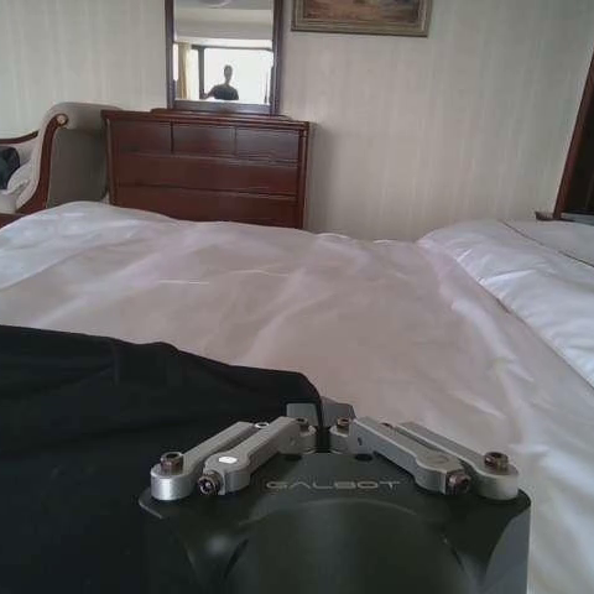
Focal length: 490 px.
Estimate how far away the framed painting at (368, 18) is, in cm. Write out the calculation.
True size: about 78.8 cm
Edge pixels: (292, 18), (428, 18)
Apparent size = 428 - 292 = 136 px
Depth = focal length * true size / apparent size = 490 * 78.8 / 136 = 283.9 cm
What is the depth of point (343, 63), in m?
2.90
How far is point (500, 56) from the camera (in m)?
2.80
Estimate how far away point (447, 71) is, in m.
2.86
